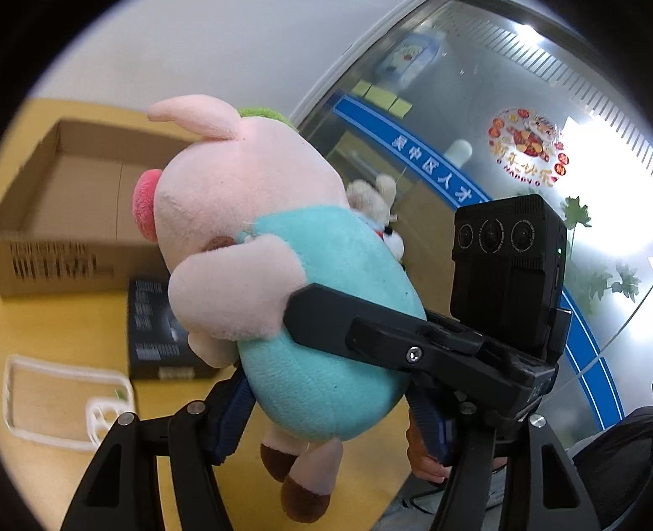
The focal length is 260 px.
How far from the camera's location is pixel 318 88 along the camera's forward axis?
36.41 inches

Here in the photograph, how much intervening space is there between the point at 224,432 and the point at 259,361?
29 mm

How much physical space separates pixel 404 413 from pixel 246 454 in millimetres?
300

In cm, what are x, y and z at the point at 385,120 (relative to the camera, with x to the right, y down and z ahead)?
(23.3, -58.6, 90.6)

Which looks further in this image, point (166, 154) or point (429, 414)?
point (166, 154)

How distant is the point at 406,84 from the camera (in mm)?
845

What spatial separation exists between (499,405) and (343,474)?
0.28 metres

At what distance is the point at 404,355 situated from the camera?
0.07 meters

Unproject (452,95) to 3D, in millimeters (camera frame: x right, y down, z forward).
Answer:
(462, -649, 730)

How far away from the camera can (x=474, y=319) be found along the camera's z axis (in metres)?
0.15

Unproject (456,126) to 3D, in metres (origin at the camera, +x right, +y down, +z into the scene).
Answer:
(0.450, -0.499, 0.733)

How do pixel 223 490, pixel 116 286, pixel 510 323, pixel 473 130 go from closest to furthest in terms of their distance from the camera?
pixel 510 323 < pixel 223 490 < pixel 116 286 < pixel 473 130

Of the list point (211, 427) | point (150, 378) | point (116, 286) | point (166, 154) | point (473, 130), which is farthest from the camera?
point (473, 130)

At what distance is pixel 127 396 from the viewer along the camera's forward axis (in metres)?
0.17

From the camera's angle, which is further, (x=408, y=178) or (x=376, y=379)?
(x=408, y=178)

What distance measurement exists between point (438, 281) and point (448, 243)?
12.7cm

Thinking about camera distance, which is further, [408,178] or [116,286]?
[408,178]

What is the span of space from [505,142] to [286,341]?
92.0 centimetres

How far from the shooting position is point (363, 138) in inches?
38.33

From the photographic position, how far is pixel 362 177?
97.9cm

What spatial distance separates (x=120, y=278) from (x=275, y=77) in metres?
0.93

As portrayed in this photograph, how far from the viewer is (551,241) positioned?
0.318ft

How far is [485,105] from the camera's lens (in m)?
0.66
